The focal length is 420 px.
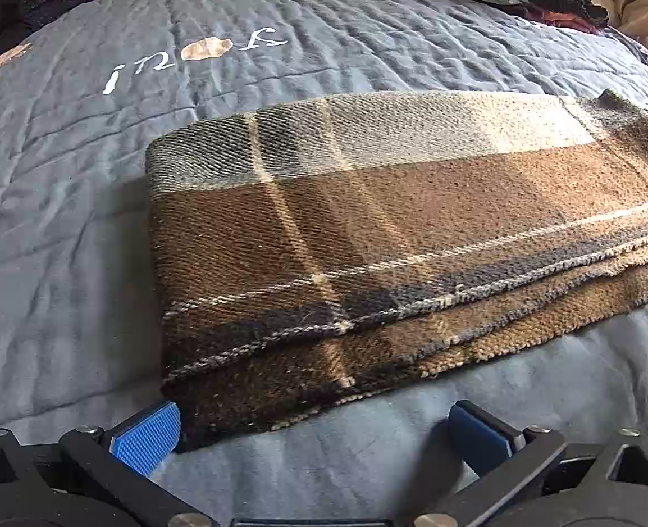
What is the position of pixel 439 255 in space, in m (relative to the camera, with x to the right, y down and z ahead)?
(0.051, -0.004, 0.180)

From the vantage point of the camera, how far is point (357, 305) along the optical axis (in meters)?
0.158

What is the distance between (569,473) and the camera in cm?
7.8

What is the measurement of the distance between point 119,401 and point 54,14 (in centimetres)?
100.7

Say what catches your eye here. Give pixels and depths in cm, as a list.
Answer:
- grey-blue quilt (39, 195): 25.0 cm

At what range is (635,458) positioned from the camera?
2.74 inches

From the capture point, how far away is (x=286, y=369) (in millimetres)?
142

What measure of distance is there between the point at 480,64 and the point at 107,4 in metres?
0.781

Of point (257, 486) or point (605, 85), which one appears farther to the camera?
point (605, 85)

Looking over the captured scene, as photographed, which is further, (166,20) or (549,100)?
(166,20)

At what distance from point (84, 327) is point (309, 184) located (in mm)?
132

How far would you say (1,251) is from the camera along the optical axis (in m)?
0.215

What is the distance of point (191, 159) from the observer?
218mm

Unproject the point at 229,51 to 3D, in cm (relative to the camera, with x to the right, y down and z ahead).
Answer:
(-9.7, -22.5, 39.7)

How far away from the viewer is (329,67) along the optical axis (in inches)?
14.24

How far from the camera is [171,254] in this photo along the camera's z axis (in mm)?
168

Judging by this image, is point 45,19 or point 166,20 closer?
point 166,20

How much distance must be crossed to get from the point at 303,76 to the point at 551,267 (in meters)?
0.272
